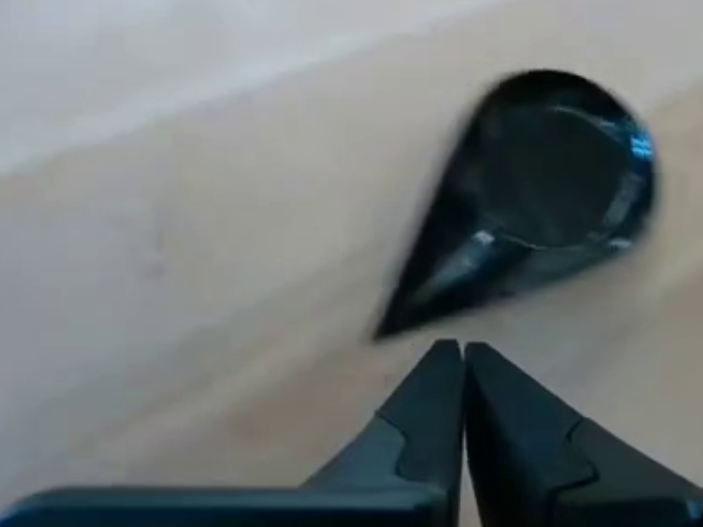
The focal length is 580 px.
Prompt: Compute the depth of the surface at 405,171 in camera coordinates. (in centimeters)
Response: It's 14.2 centimeters away.

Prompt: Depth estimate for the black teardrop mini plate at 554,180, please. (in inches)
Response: Roughly 5.4 inches.

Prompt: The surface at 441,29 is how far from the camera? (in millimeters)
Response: Approximately 158 millimeters.

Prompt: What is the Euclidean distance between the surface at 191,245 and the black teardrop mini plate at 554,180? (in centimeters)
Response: Looks like 8.5 centimeters.

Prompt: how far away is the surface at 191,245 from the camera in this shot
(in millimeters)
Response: The surface at 191,245 sits about 127 millimeters away.

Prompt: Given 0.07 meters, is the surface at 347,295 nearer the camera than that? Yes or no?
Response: No.

